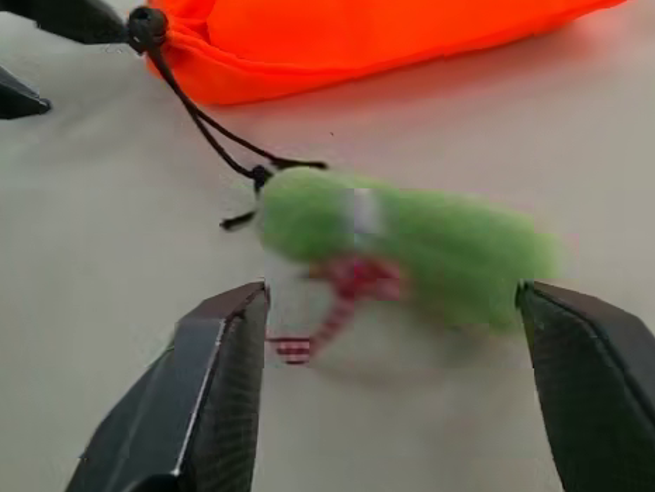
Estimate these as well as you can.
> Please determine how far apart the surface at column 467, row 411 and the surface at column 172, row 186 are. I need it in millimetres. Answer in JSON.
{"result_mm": 142}
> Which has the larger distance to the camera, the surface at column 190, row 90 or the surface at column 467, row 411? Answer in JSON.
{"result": "surface at column 190, row 90"}
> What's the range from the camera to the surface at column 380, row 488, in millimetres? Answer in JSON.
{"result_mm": 115}
